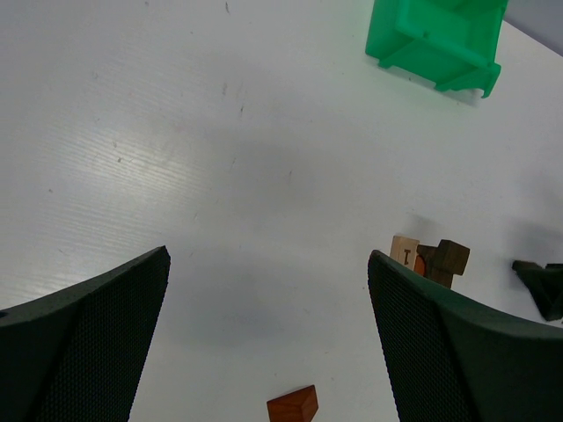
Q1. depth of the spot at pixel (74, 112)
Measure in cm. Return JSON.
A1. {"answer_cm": 31.8}

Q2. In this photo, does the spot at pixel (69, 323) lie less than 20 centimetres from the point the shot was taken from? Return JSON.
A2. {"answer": true}

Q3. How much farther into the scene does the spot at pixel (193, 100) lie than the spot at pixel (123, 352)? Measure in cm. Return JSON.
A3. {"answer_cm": 24.3}

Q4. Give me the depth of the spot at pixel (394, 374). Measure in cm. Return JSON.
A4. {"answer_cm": 11.2}

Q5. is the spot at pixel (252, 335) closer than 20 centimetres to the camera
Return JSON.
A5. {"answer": false}

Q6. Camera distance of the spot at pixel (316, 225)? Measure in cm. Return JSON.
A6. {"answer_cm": 39.4}

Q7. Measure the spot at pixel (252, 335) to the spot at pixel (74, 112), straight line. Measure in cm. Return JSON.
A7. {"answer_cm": 28.2}

